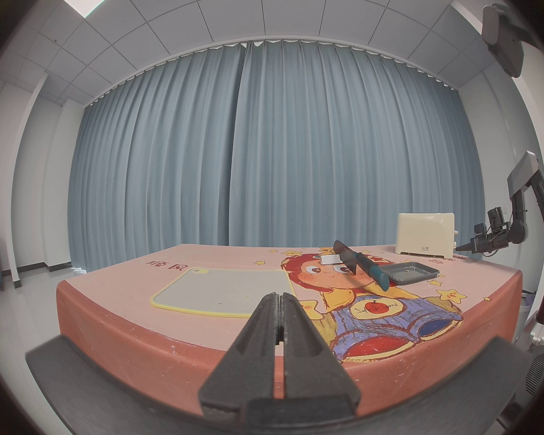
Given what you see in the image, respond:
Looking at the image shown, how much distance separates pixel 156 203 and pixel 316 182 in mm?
1419

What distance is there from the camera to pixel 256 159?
3.830ft

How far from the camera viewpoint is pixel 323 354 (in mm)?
44

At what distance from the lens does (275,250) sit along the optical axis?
62.9cm

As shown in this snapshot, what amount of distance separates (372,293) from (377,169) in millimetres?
1250

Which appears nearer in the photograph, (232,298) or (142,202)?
(232,298)

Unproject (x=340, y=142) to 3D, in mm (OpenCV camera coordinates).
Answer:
(561, -616, 1158)

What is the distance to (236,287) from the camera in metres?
0.296

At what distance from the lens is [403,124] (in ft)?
3.608

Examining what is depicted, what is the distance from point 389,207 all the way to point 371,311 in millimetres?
1296

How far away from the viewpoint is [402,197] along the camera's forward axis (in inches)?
44.75

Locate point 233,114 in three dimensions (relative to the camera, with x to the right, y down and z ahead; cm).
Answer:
(-33.5, -88.3, 118.7)

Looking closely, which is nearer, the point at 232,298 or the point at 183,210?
the point at 232,298

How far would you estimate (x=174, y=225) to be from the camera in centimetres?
124.8

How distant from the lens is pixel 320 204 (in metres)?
1.163

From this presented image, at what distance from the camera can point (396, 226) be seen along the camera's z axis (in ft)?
3.717

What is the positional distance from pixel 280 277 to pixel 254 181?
3.088 feet

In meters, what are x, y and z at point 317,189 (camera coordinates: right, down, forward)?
(0.351, -0.213, 1.165)

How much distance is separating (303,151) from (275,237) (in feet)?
2.336

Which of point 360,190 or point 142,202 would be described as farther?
point 142,202

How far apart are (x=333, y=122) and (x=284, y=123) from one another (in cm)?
41.1
